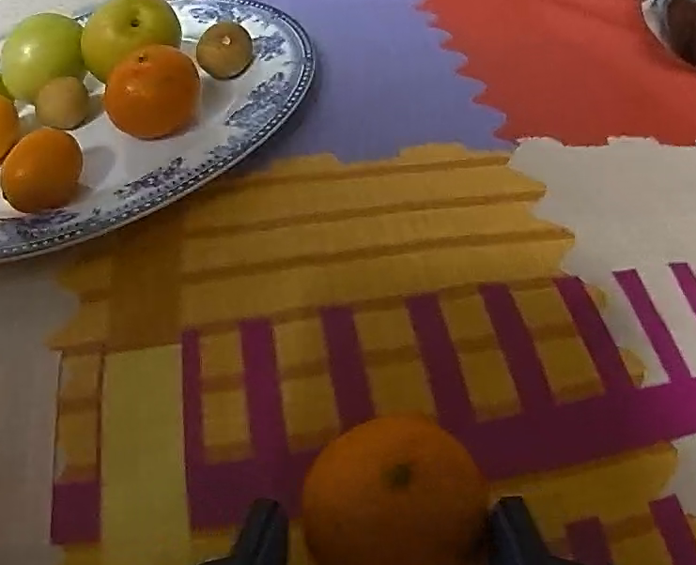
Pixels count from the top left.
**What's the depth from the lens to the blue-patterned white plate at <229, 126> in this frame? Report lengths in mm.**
The depth is 227 mm.

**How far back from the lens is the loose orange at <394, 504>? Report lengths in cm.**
Its depth is about 10.2 cm.

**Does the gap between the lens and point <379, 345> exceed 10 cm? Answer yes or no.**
yes

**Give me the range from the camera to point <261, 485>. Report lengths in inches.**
Close to 5.5 in.

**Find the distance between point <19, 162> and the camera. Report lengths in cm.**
It's about 19.7 cm away.

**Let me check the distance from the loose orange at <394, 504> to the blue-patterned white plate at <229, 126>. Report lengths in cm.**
17.2 cm

